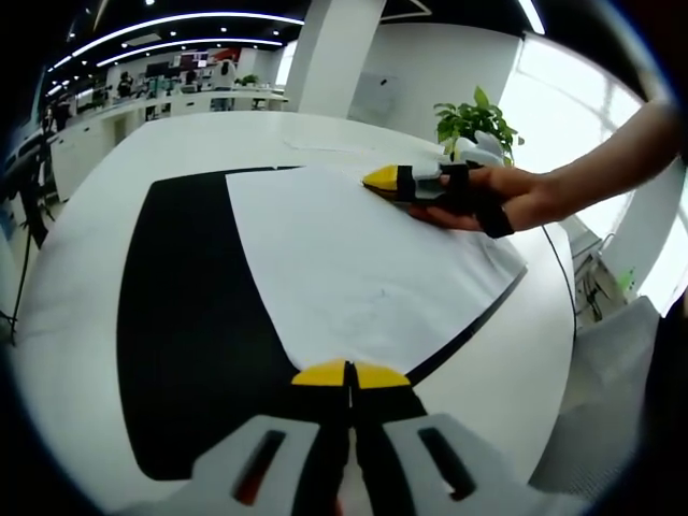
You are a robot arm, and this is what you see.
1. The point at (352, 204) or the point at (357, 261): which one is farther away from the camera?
the point at (352, 204)
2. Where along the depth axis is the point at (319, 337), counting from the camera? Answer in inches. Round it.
5 inches
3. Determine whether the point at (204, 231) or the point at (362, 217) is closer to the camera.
the point at (204, 231)
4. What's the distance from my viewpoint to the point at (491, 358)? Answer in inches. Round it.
6 inches
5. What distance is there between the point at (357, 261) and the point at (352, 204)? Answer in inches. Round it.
4 inches
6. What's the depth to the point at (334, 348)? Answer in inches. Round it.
5 inches
